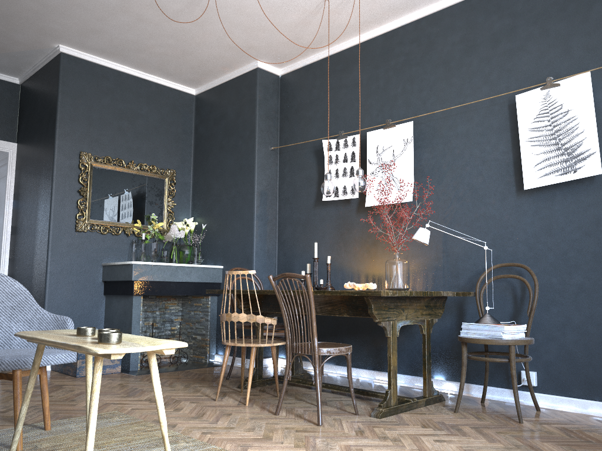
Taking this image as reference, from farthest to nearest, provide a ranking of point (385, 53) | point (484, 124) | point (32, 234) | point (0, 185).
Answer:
point (0, 185) → point (32, 234) → point (385, 53) → point (484, 124)

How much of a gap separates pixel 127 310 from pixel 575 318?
3.60m

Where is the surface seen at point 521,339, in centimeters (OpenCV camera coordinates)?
(128, 62, 303)

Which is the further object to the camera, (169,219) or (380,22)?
(169,219)

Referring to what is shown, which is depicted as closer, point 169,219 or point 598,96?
point 598,96

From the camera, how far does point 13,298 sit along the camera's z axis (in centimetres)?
269

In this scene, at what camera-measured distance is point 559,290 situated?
10.9ft

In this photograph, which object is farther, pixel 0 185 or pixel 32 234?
pixel 0 185

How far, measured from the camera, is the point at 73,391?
3.65 metres

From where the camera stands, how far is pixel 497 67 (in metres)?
3.76

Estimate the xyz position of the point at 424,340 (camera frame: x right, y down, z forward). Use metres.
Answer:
(0.81, 0.70, 3.40)

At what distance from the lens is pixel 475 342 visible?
305 centimetres

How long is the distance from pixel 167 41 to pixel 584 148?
3.61 m

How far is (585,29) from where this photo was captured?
11.0ft

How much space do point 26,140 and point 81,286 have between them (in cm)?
174

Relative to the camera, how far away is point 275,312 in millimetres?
3704

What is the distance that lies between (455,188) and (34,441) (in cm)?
311

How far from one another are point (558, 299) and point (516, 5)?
2.07 metres

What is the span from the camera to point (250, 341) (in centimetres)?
353

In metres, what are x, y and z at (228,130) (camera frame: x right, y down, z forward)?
(-0.76, -1.09, 5.47)

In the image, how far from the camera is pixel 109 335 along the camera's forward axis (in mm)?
1595

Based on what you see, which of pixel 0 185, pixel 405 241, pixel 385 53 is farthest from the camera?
pixel 0 185

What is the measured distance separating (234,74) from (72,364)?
10.6 ft
